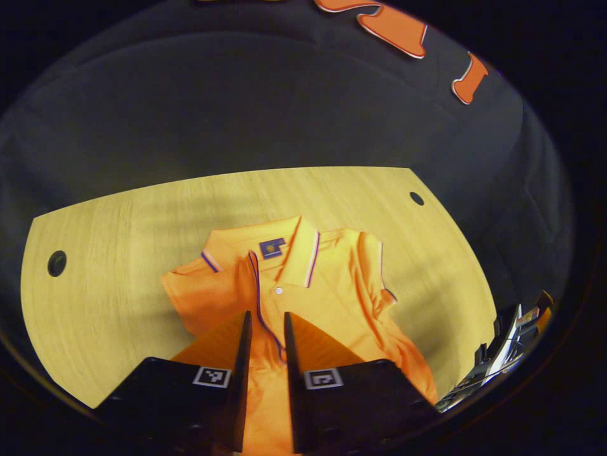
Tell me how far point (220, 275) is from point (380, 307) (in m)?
0.245

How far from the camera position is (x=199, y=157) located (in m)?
0.315

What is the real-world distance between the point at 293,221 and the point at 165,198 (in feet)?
0.798

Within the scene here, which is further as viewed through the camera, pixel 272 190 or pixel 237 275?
pixel 272 190

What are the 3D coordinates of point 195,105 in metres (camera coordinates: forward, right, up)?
(0.214, -0.148, 0.209)

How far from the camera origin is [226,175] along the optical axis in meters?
0.382

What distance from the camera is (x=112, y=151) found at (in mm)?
199

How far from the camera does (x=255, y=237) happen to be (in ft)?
0.994

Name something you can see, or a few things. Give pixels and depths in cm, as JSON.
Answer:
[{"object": "wooden table", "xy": [117, 254], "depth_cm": 21.5}, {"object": "orange polo shirt", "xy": [346, 298], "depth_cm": 27.7}]

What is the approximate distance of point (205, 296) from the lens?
22.3 centimetres

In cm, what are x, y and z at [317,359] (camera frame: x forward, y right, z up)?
(8.3, 1.0, -7.5)

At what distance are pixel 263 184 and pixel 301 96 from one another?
209mm

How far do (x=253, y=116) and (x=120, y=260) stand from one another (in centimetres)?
34.3

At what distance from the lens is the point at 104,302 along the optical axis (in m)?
0.162

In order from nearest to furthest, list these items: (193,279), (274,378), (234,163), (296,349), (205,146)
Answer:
1. (296,349)
2. (274,378)
3. (193,279)
4. (205,146)
5. (234,163)

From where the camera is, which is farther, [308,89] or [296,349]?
[308,89]

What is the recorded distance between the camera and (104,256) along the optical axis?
203 millimetres

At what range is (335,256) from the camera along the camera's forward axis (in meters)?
0.316
